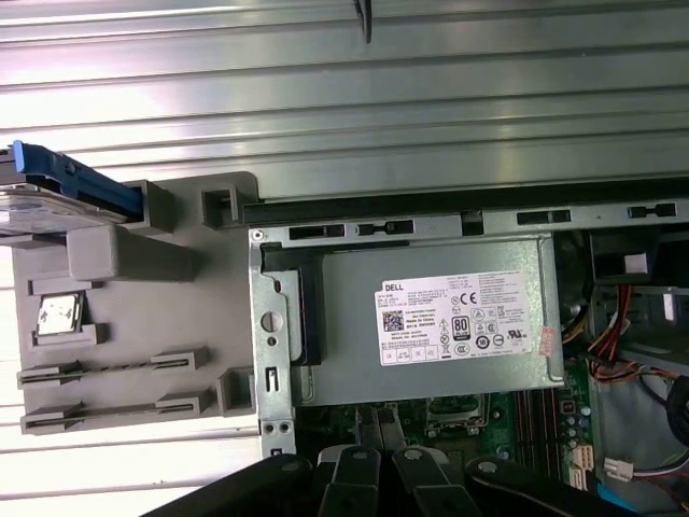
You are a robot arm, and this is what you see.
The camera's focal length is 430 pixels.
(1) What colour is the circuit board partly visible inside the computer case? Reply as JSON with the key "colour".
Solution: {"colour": "green"}
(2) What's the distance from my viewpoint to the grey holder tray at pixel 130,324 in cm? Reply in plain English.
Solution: Close to 36.5 centimetres.
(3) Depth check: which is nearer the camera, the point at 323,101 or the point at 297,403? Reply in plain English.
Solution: The point at 297,403, it seems.
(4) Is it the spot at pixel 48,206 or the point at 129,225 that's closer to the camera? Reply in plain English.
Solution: The spot at pixel 48,206 is closest.
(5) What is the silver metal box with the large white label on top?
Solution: It is a Dell computer power supply.
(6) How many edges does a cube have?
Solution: Twelve edges
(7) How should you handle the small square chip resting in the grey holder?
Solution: Gently, by its edges
